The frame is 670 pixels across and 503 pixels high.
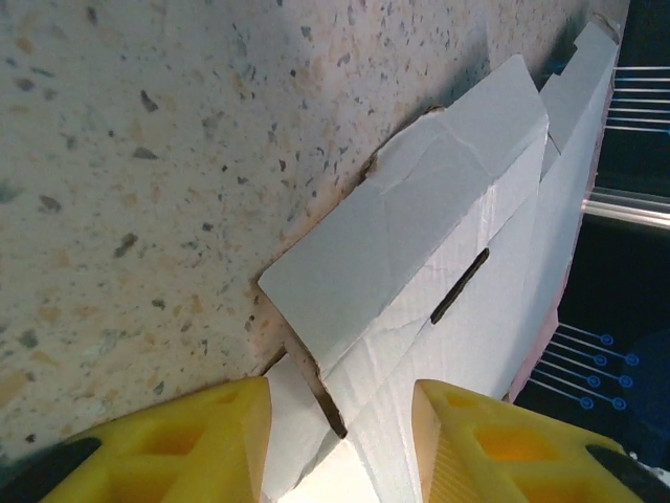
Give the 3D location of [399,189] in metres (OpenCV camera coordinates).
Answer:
(0.018, -0.017, 0.113)

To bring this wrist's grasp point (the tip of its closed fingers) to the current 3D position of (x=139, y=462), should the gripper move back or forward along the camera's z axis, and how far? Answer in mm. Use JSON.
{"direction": "back", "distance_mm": 34}

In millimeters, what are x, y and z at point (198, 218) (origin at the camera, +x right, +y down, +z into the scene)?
(-24, -6, 72)

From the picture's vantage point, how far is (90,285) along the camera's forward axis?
0.060 metres

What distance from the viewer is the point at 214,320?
0.269 feet

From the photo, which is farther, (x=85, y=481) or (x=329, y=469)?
(x=329, y=469)

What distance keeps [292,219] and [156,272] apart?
3.4 cm

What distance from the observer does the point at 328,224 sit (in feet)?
0.333

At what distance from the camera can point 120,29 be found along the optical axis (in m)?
0.054

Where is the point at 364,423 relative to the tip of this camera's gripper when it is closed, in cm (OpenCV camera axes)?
(0.8, 2.0, 3.4)

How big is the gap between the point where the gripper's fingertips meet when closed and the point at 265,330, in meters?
0.024

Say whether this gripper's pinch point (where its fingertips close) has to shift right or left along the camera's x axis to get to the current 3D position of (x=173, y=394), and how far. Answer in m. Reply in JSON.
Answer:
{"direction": "left", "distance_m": 0.033}

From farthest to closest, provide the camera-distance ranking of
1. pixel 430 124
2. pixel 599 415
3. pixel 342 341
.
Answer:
pixel 599 415
pixel 430 124
pixel 342 341

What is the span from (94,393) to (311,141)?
0.209ft

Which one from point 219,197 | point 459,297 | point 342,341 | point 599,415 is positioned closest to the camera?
point 219,197

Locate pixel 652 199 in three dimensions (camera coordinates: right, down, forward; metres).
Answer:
(0.558, -0.090, 0.708)

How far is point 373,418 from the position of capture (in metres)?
0.131

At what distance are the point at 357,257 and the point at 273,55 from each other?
5.0cm

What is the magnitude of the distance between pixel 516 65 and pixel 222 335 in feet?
0.440

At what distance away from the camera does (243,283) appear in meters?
0.086

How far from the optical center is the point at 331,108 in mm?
94

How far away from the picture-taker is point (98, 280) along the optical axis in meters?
0.061

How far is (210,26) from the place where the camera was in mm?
65

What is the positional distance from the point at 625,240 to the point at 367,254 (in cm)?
81.2

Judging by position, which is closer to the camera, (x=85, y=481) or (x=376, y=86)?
(x=85, y=481)

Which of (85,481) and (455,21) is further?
(455,21)
